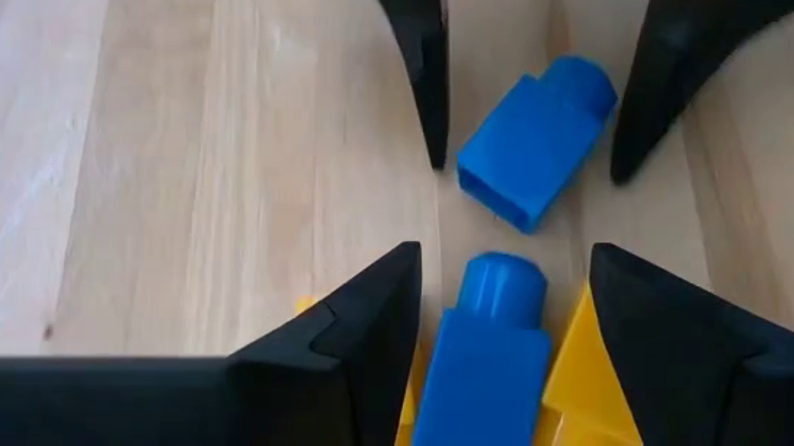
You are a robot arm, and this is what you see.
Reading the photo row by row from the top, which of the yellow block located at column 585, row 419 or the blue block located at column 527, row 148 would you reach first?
the blue block
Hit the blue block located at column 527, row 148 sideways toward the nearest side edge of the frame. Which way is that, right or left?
right
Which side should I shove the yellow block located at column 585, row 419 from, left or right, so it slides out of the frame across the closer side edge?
left
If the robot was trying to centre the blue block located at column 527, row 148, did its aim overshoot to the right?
no
